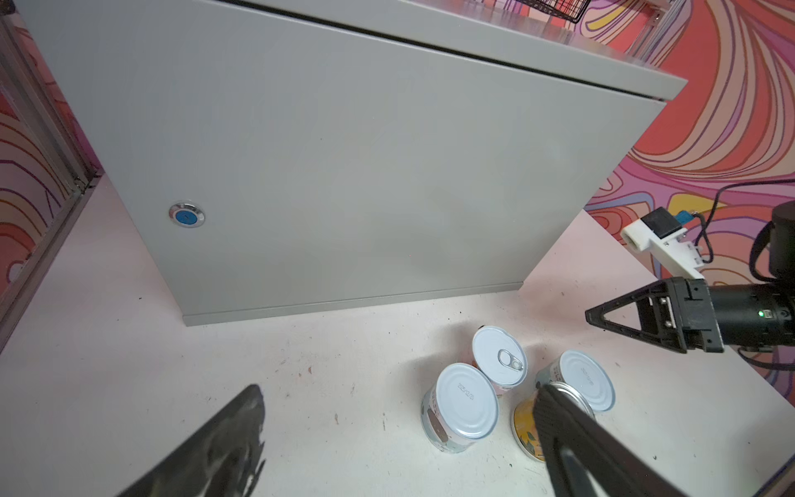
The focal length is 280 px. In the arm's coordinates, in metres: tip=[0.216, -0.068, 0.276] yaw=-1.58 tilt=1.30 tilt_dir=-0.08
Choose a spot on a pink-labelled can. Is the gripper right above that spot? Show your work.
Pink-labelled can: at (498, 356)
Going straight down, the gripper lands: below the picture
Error right in the picture ≈ 0.183 m
Error up in the picture ≈ 0.134 m
Picture right, in the arm's axes = (cos(yaw), sin(yaw)) = (cos(-1.58), sin(-1.58)) = (-0.009, -1.000)
Picture up, in the arm's axes = (-sin(yaw), cos(yaw)) = (1.000, -0.009)
Move = error right * picture right + error up * picture up = 0.183 * (-0.009, -1.000) + 0.134 * (1.000, -0.009) = (0.132, -0.184) m
New position = tip + move = (0.216, -0.068) + (0.132, -0.184) = (0.348, -0.252) m
Distance to move = sqrt(0.132^2 + (-0.184)^2) = 0.226 m
Lined up (within 0.02 m)? 0.226 >= 0.02, so no
